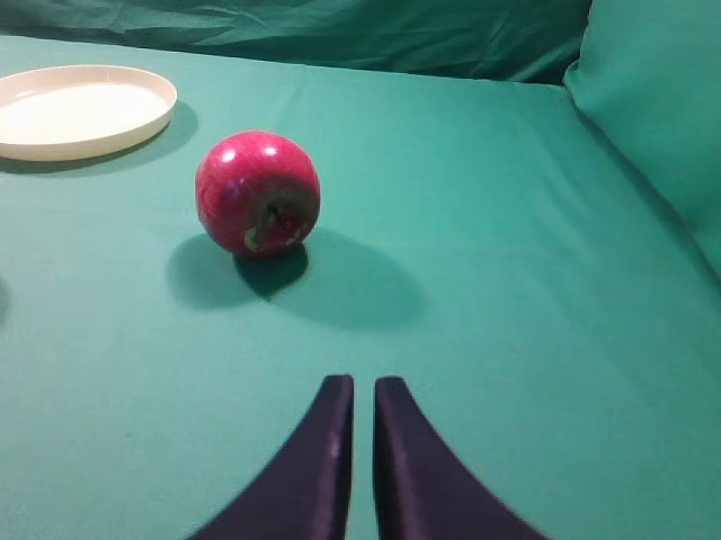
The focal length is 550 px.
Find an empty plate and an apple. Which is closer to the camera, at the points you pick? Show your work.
Empty plate: at (79, 109), depth ~ 53.7 cm
Apple: at (257, 192), depth ~ 32.7 cm
Comparison: 32.7 < 53.7
Closer to the camera: apple
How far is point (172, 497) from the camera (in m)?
0.243
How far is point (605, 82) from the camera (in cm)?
56.2
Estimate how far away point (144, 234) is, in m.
0.391
